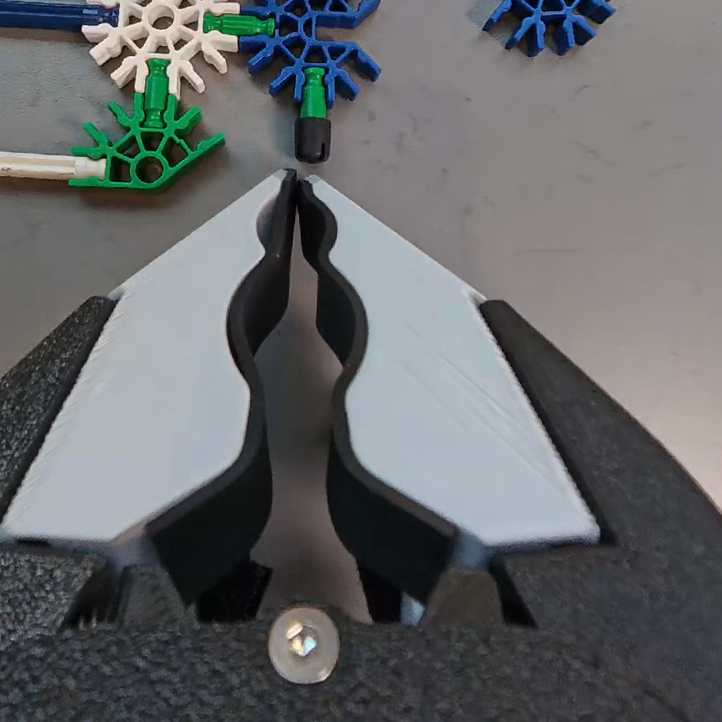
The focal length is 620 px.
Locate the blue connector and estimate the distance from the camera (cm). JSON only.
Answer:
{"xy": [311, 28], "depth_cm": 14.0}

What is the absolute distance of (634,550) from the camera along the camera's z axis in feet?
0.233

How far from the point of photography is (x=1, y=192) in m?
0.138

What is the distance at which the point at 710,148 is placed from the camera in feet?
0.538

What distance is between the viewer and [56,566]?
2.50 inches

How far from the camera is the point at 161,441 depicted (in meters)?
0.075

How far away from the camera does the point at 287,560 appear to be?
0.156 meters

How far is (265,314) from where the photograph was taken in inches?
4.11
